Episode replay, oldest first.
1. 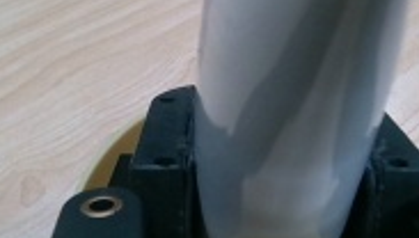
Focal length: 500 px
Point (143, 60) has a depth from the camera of 0.269 m.
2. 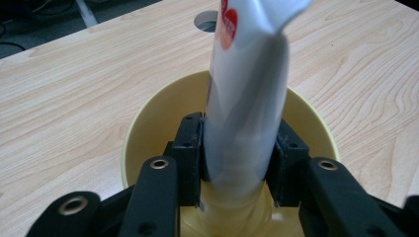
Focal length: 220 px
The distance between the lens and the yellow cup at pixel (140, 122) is 0.079 m.
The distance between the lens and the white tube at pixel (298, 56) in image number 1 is 0.058 m.
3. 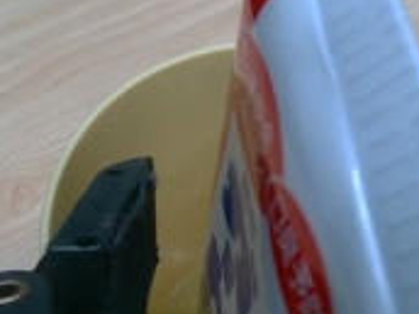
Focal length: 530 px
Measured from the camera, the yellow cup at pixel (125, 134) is 0.108 m away.
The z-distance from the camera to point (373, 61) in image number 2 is 0.251 m.
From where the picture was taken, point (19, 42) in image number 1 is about 0.276 m away.
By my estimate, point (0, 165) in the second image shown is 0.187 m from the camera.
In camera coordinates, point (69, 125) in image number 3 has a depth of 0.236 m.
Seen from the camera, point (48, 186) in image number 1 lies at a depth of 0.229 m.
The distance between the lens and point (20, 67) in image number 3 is 0.256 m.
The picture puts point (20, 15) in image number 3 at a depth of 0.277 m.
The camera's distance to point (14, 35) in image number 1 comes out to 0.278 m.
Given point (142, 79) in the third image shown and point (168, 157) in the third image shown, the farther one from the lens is point (168, 157) in the third image shown.
